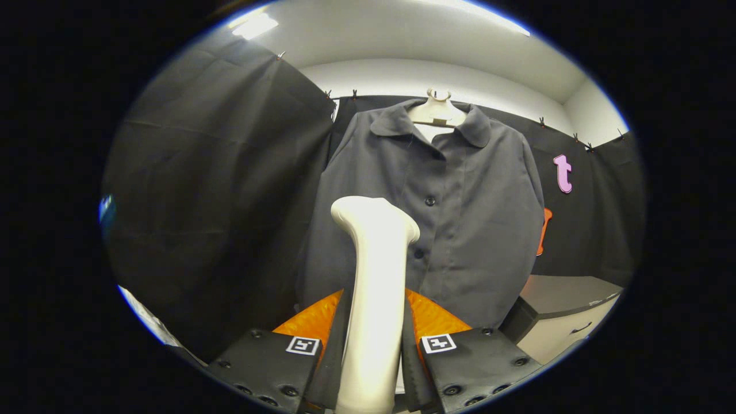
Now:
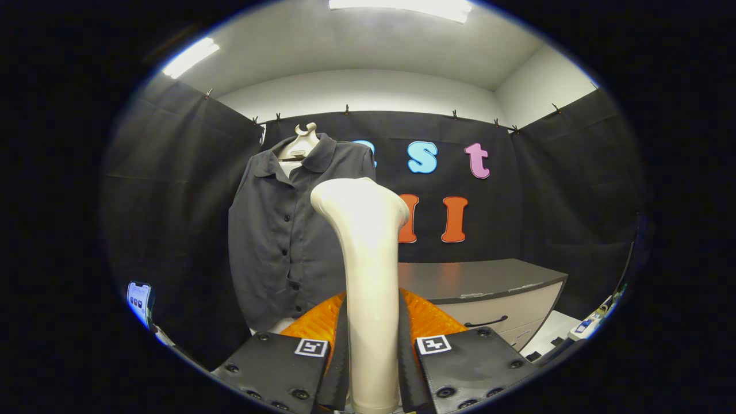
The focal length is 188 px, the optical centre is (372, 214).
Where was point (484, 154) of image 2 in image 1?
[568, 167]
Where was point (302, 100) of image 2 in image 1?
[378, 82]
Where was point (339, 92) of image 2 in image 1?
[418, 81]
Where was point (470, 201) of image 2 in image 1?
[554, 215]
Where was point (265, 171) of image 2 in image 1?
[390, 130]
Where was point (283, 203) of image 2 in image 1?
[424, 177]
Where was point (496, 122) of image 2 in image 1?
[575, 137]
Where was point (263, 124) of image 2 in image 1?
[336, 99]
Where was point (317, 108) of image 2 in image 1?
[397, 91]
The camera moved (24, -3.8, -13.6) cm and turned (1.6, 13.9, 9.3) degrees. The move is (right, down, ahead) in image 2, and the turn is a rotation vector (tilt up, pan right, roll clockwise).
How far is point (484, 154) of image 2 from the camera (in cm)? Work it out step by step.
In image 1: (568, 167)
Lens distortion: too large to triangulate
Depth by eye ≈ 111.2 cm
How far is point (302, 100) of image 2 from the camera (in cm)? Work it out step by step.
In image 1: (378, 82)
Lens distortion: too large to triangulate
Depth by eye ≈ 162.2 cm
